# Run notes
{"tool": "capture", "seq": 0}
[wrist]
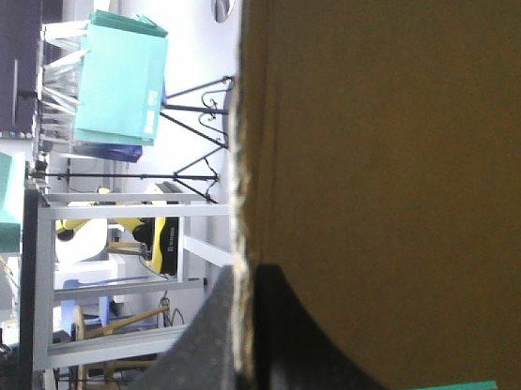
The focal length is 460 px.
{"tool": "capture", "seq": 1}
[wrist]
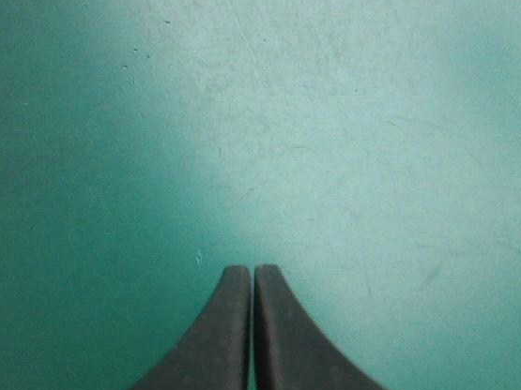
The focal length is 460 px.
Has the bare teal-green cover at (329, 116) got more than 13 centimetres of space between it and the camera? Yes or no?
Yes.

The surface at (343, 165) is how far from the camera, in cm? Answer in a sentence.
I'd say 29 centimetres.

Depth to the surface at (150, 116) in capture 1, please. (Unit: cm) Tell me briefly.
29 centimetres, roughly.

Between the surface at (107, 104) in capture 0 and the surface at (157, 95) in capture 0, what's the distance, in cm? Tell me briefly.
~28 centimetres

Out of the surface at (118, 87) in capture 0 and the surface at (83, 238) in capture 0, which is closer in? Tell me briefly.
The surface at (118, 87) in capture 0, I think.

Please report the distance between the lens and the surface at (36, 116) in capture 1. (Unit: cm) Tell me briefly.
Roughly 29 centimetres.

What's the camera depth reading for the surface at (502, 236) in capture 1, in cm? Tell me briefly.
Approximately 29 centimetres.

